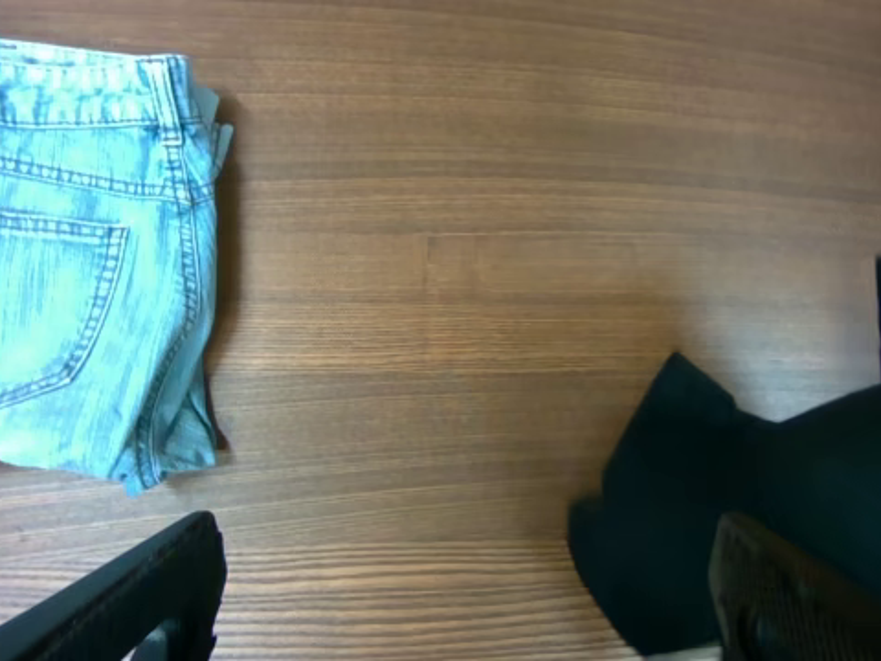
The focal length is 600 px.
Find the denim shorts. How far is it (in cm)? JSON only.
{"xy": [57, 144], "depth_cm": 36.7}
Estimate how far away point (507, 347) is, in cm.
45.0
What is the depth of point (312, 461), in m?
0.412
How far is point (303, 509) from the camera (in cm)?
40.7
